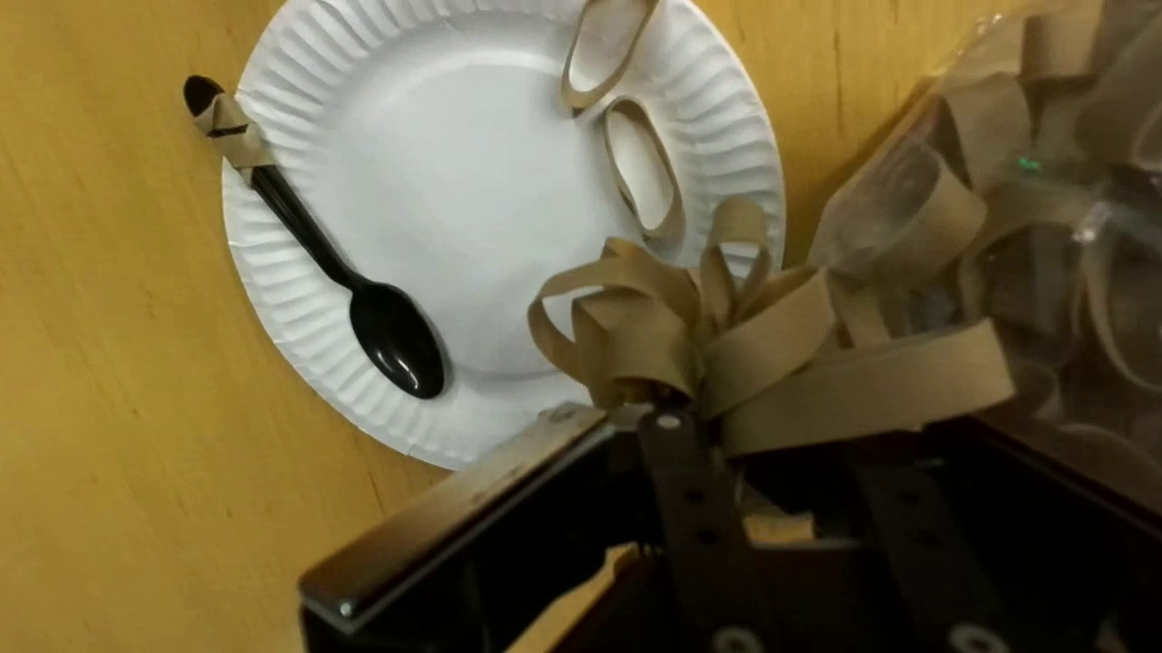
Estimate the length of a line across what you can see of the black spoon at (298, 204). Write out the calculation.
Physical size ≈ 15.4 cm
Edge pixels: (205, 77), (438, 394)
Apparent size = sqrt((438 - 205)^2 + (394 - 77)^2) = 393 px
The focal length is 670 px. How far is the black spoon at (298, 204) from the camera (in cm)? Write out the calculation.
Distance from the camera = focal length * physical size / apparent size = 670 * 15.4 / 393 = 26.3 cm
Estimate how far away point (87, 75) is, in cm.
26.8
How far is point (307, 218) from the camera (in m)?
0.273
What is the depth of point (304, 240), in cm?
27.4
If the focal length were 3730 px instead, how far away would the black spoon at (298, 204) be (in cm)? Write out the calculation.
Distance from the camera = focal length * physical size / apparent size = 3730 * 15.4 / 393 = 146.2 cm
